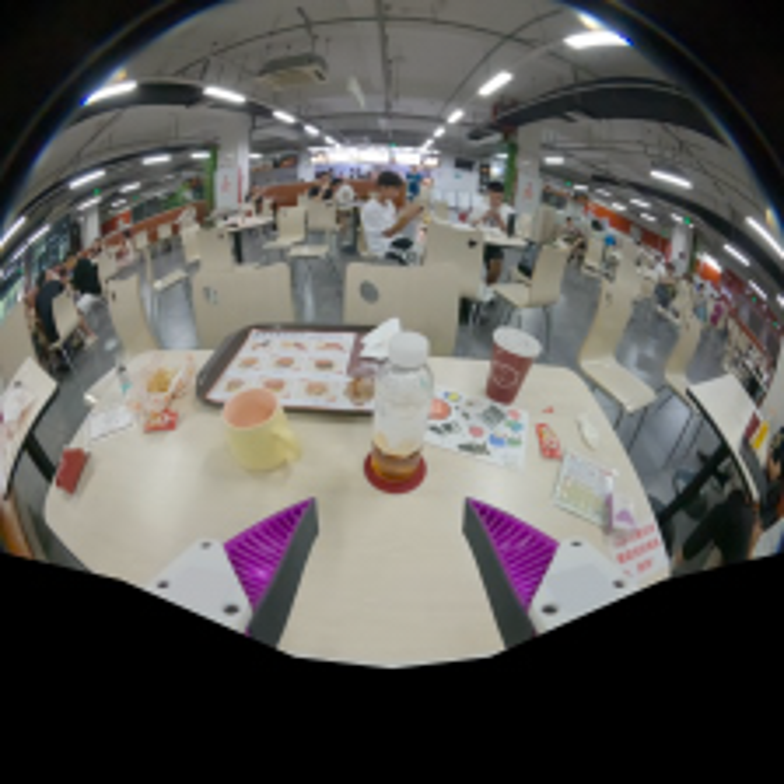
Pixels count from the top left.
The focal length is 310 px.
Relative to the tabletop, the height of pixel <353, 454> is 0.0 cm.
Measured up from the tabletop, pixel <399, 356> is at 19.6 cm.
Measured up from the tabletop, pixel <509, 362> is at 9.2 cm.
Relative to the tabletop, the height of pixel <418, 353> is 19.8 cm.
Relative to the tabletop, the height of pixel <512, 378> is 6.2 cm.
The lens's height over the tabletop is 36.4 cm.
